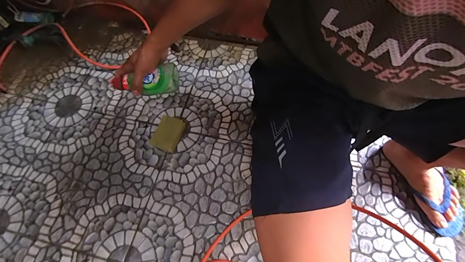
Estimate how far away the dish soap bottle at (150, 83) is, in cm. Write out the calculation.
Edges: (113, 87), (178, 71)
Actual size ≈ 16.2 cm
Size in pixels = √((178 − 113)² + (87 − 71)²) = 67 px
Focal length ≈ 230 px
Distance = focal length × actual size / size in pixels = 230 × 16.2 / 67 = 55.6 cm
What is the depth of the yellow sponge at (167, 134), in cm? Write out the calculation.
Edges: (176, 117), (159, 149)
Actual size ≈ 11.5 cm
Size in pixels = √((176 − 159)² + (149 − 117)²) = 36 px
Distance = focal length × actual size / size in pixels = 230 × 11.5 / 36 = 73.5 cm
